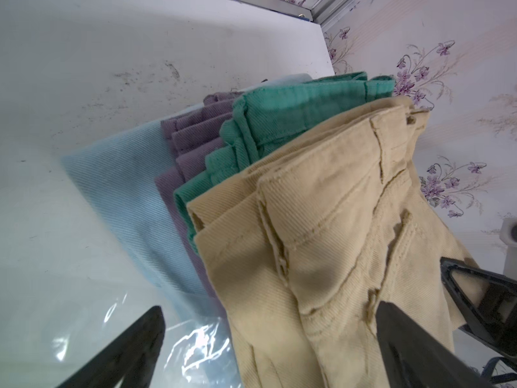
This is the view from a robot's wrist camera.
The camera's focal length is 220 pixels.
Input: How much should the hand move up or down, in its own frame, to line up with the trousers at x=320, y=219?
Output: It's 30 mm up in the gripper's frame.
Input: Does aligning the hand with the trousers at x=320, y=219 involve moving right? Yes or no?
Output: yes
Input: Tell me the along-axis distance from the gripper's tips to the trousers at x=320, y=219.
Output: 25 mm along the approach axis.
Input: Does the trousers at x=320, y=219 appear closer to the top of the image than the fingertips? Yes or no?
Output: Yes.
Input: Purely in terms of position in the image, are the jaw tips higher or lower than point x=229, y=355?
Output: The jaw tips are higher in the image.
